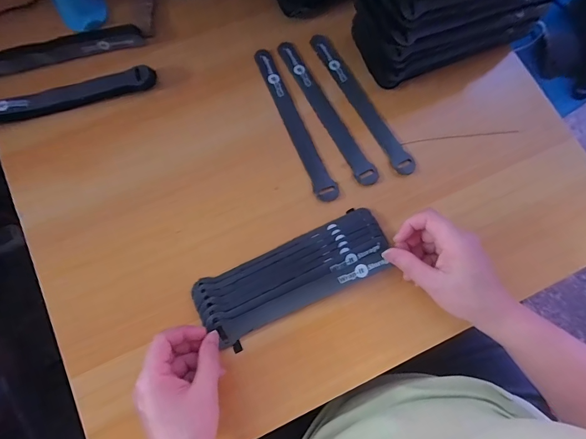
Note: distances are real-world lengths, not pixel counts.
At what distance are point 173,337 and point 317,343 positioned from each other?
13.6cm

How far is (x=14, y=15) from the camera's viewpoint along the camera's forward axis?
0.44 metres

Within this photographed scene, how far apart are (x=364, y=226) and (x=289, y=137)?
13.5cm

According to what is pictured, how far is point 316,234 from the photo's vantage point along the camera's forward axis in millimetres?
358

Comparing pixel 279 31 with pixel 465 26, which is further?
pixel 279 31

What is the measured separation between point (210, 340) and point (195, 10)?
0.42 meters

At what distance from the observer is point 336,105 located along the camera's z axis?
40.4 centimetres

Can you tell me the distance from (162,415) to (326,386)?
15.1 cm

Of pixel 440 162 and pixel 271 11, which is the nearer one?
pixel 440 162

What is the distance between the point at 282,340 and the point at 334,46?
353 mm

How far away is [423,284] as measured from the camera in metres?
0.31

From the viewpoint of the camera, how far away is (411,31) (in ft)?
1.09

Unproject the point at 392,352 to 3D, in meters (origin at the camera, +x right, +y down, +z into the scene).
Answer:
(0.095, 0.128, 0.327)

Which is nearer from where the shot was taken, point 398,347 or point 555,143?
point 398,347

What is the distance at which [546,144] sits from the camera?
0.40 m

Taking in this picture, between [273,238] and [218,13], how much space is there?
320mm

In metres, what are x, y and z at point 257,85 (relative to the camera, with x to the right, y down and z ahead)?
(-0.043, -0.163, 0.412)

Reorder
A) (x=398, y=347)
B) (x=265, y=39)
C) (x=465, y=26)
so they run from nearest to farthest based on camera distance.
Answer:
(x=398, y=347) < (x=465, y=26) < (x=265, y=39)

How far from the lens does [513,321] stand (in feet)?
0.98

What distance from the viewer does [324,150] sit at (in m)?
0.39

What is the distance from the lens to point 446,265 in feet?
1.00

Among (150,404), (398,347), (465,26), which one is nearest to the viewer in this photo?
(150,404)

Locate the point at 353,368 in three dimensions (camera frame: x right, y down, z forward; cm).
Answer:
(5.9, 14.6, 33.3)
